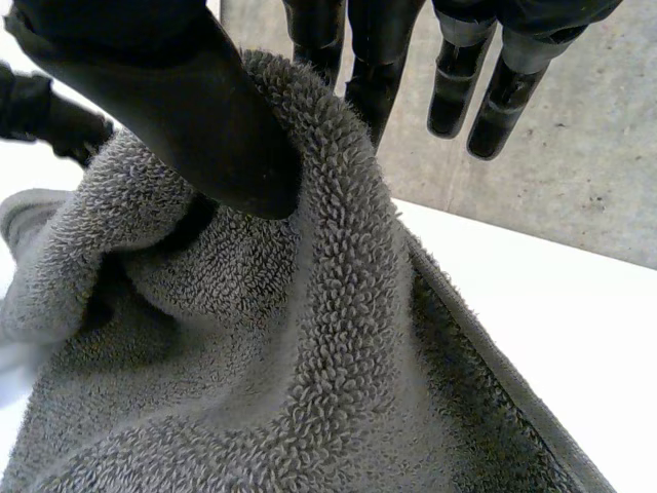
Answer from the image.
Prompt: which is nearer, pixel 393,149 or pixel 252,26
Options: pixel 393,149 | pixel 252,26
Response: pixel 393,149

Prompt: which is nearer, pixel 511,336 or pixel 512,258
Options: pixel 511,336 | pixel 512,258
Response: pixel 511,336

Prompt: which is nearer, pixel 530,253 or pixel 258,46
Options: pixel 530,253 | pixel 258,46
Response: pixel 530,253

